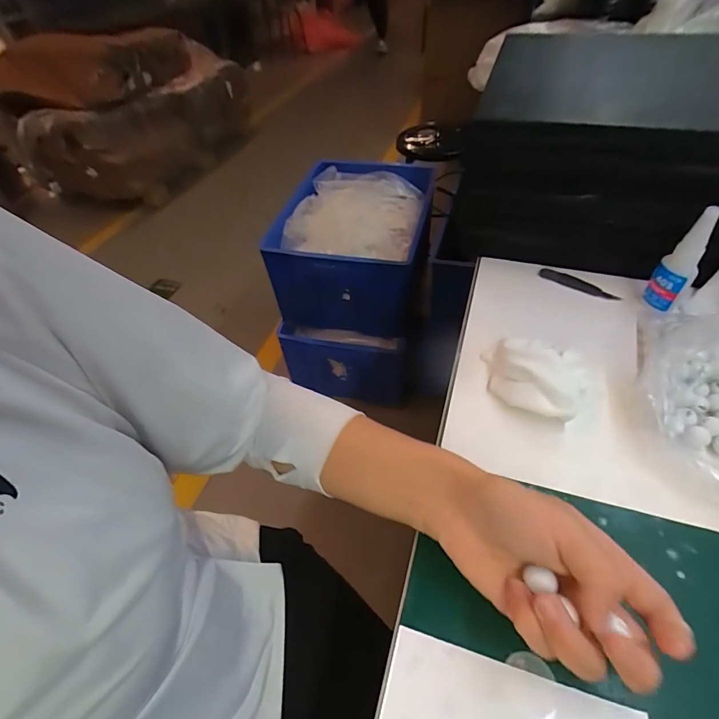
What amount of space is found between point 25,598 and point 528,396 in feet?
1.097

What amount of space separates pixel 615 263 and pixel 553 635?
0.392 m

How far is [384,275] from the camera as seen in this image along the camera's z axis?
1.006 meters

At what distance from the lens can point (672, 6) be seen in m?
0.864

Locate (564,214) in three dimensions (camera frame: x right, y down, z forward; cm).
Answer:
(21.7, -15.3, 42.6)

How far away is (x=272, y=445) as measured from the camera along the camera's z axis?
0.329 m

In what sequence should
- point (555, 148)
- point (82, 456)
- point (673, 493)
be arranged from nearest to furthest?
1. point (82, 456)
2. point (673, 493)
3. point (555, 148)

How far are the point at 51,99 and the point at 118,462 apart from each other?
8.327 feet

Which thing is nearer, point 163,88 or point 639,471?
point 639,471

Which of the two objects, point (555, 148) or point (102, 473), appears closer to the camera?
point (102, 473)

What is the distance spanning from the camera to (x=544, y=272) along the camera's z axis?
1.560 feet

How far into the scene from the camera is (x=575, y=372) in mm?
342

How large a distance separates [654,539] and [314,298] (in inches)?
37.73

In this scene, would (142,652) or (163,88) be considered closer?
(142,652)

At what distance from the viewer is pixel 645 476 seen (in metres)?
0.312

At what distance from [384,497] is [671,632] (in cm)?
16.2

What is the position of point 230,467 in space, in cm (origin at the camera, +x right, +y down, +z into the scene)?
(-10.5, 8.7, 32.7)

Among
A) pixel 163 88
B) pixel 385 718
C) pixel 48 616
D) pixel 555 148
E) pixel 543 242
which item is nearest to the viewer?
pixel 48 616

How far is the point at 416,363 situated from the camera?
3.759ft

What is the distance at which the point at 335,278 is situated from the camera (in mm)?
1051

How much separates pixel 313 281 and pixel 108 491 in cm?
91.8

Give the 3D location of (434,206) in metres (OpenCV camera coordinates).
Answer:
(0.206, -0.424, 1.117)

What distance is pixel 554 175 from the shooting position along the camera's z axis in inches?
15.98
